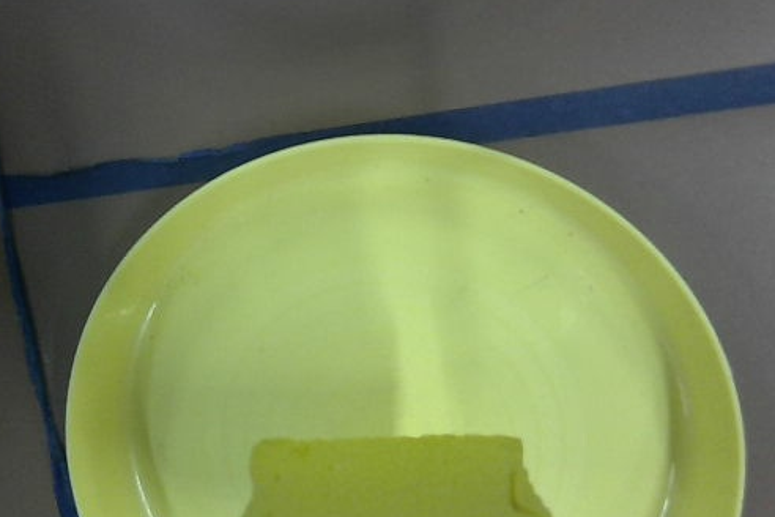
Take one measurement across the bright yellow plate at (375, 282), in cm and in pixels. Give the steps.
Actual span: about 19.7 cm
Edge pixels: (76, 362), (730, 384)
Span in pixels = sqrt((730 - 76)^2 + (384 - 362)^2) = 654 px
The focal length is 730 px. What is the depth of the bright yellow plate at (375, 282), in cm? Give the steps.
Distance from the camera = focal length * actual span / span in pixels = 730 * 19.7 / 654 = 22.0 cm
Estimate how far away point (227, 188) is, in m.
0.216
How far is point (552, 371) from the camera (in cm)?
22.1
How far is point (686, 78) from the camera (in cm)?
20.8
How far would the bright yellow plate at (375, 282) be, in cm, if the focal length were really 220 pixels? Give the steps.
Distance from the camera = focal length * actual span / span in pixels = 220 * 19.7 / 654 = 6.6 cm
